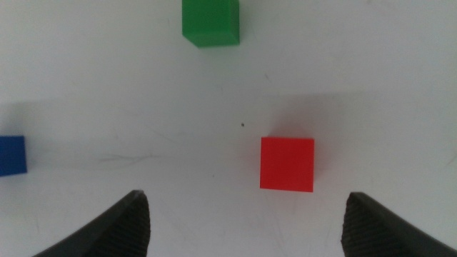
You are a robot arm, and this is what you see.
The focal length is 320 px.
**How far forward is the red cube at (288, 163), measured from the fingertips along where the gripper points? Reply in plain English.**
Counting only the direction the gripper points, the red cube at (288, 163) is ahead of the jaw tips by 6.7 in.

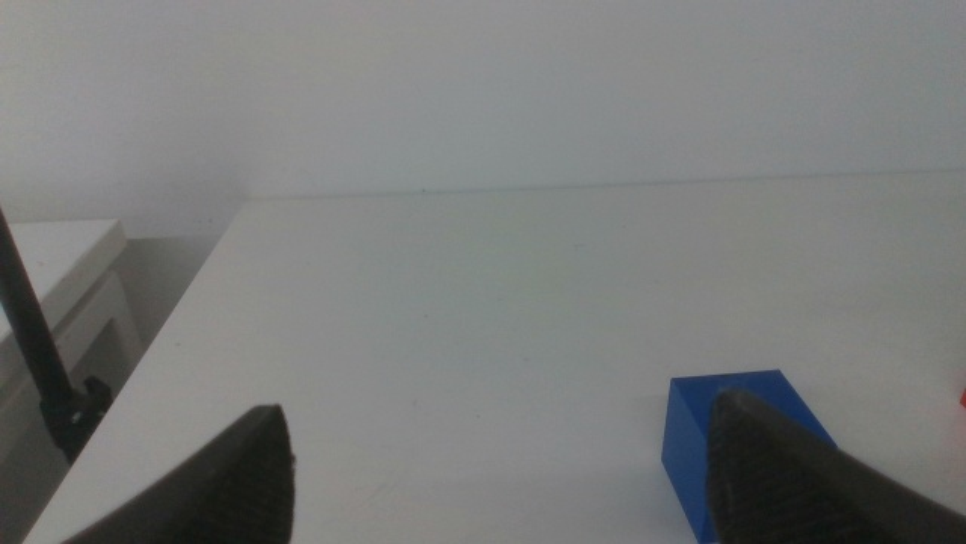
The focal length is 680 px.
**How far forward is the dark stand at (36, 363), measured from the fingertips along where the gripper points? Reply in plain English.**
Counting only the direction the gripper points, the dark stand at (36, 363) is ahead of the jaw tips by 10.9 in.

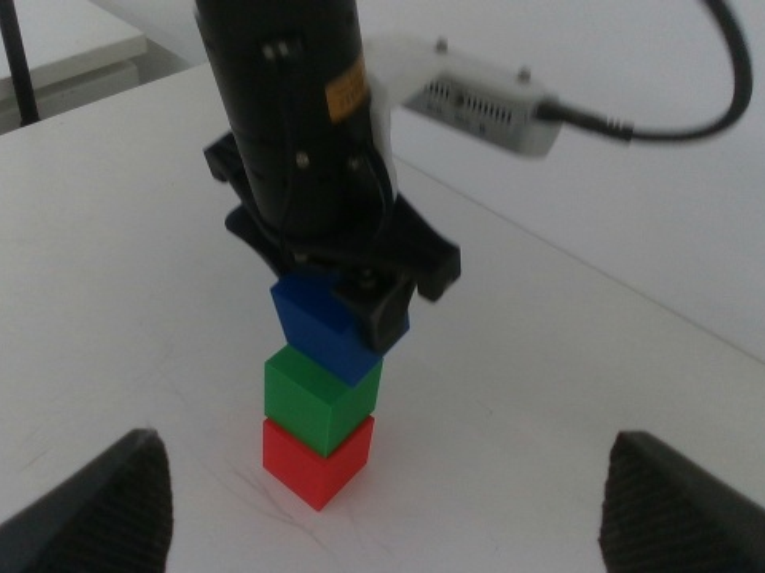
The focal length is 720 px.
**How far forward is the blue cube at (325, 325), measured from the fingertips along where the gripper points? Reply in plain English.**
Counting only the direction the gripper points, the blue cube at (325, 325) is ahead of the jaw tips by 8.9 in.

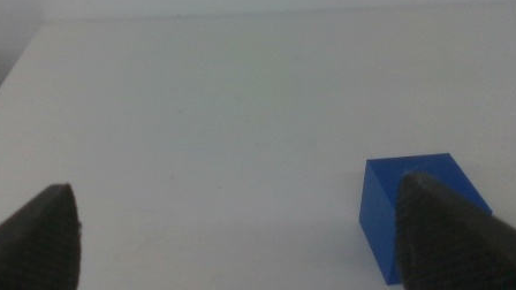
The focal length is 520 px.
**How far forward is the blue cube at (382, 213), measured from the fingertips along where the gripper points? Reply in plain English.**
Counting only the direction the gripper points, the blue cube at (382, 213) is ahead of the jaw tips by 5.8 in.

